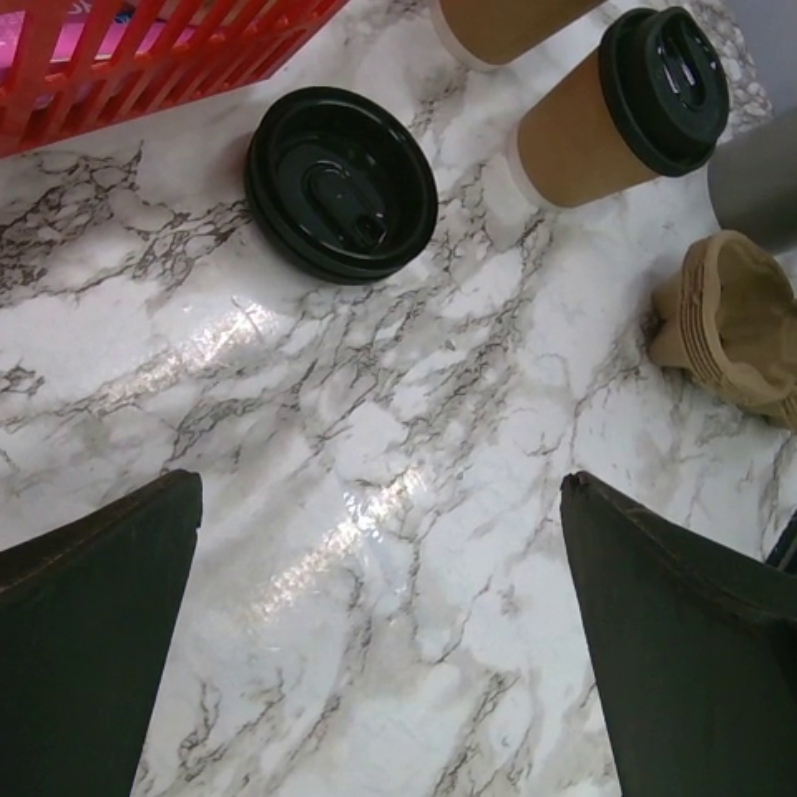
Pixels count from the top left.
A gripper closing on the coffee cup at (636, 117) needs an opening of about 3.1 in.
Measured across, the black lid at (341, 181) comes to 3.4 in.
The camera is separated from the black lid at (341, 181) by 12.2 in.
